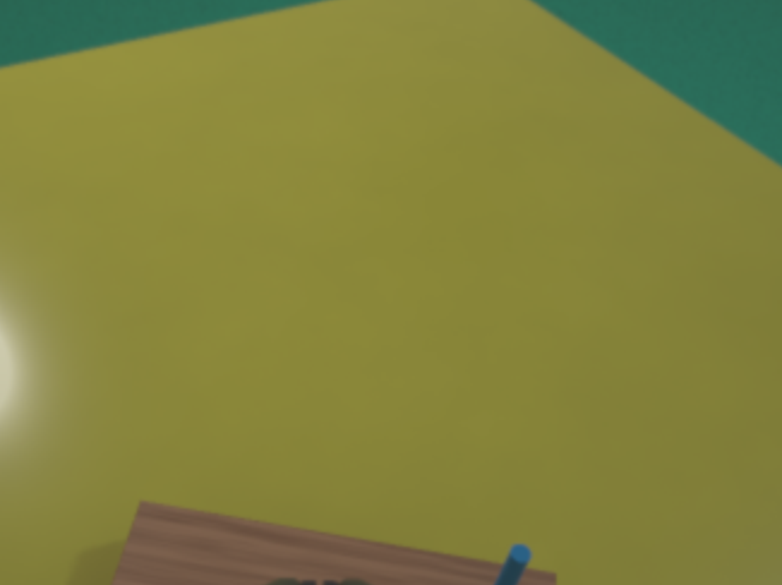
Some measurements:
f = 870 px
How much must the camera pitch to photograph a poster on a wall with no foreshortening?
42 degrees
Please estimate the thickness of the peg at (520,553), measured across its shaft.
6 millimetres
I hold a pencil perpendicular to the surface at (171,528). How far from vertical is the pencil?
0 degrees
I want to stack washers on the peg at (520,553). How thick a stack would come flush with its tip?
24 millimetres
